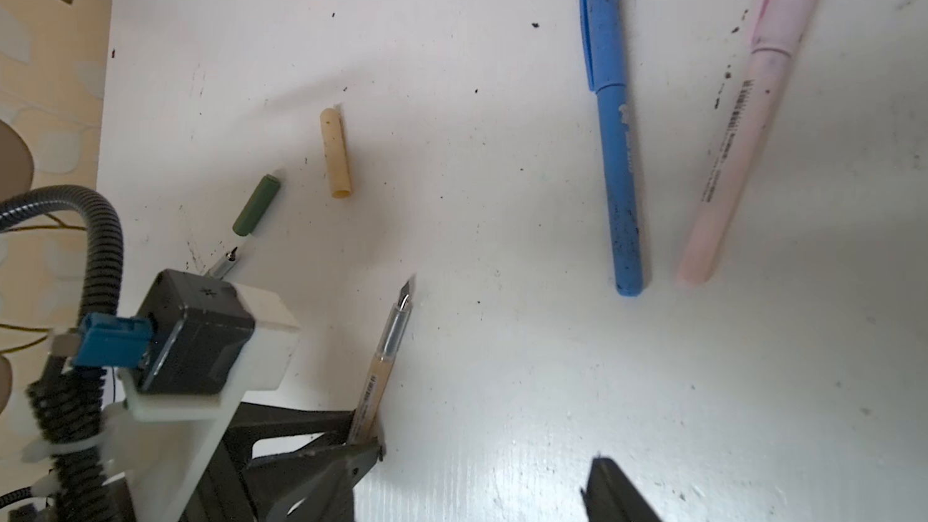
(1) To put a marker next to the pink pen at (759, 89) on the side nearest the blue pen at (610, 121), should it go on the right or left of the pink pen at (759, 89) in the photo?
Solution: left
(2) Turned a quarter turn clockwise, would the pink pen at (759, 89) sit above the tan cap at (337, 154) in the picture?
Solution: no
(3) If you number the objects in this photo along a horizontal line so that the green cap at (256, 206) gets a larger number than the blue pen at (610, 121), do you start counting from the right or left?
Solution: right
(4) If you guide a person facing the camera toward the green cap at (256, 206) by clock directions, with 12 straight ahead, is it closer to 3 o'clock or 9 o'clock?
Solution: 3 o'clock
(5) After mirroring the image top-to-bottom, on which side of the gripper, left or right, would the tan cap at (337, 154) sit?
Solution: left
(6) Trimming the image upward from its lower edge, which of the green cap at (256, 206) or the pink pen at (759, 89) is the last to be trimmed off?
Solution: the pink pen
